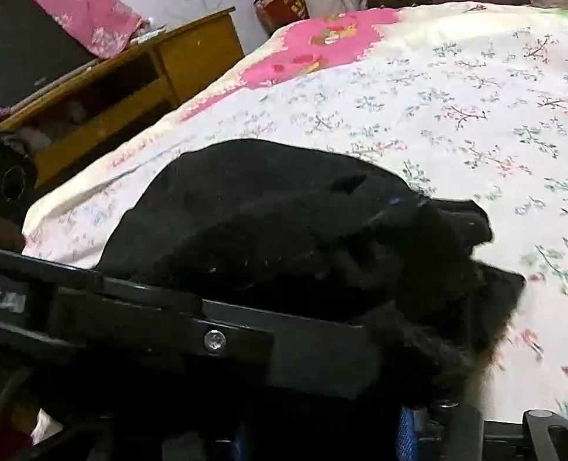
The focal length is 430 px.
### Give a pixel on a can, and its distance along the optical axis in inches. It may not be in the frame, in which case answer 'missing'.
missing

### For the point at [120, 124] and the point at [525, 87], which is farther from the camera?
The point at [120, 124], by depth.

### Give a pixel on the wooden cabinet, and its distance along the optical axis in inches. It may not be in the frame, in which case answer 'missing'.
[126, 86], 48.2 inches

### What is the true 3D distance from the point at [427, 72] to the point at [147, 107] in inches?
About 34.7 inches, straight-line.

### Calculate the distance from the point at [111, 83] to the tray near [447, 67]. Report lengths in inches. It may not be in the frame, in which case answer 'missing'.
missing

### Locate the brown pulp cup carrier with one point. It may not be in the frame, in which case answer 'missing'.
missing

